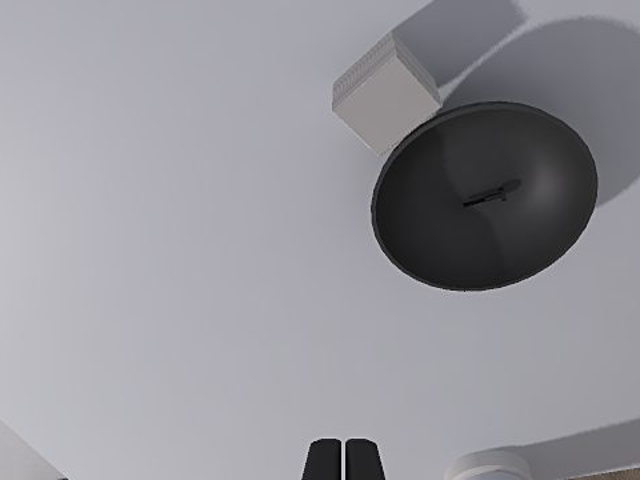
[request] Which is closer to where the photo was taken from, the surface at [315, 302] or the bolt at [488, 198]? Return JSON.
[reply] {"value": "bolt at [488, 198]"}
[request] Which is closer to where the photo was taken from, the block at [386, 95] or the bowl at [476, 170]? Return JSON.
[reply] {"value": "block"}
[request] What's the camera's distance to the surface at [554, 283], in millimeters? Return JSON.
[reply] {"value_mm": 448}
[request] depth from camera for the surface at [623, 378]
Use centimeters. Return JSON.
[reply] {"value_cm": 51.2}
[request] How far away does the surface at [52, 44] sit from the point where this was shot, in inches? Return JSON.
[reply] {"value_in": 13.7}
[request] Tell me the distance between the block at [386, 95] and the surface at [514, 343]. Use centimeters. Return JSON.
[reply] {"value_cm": 27.6}
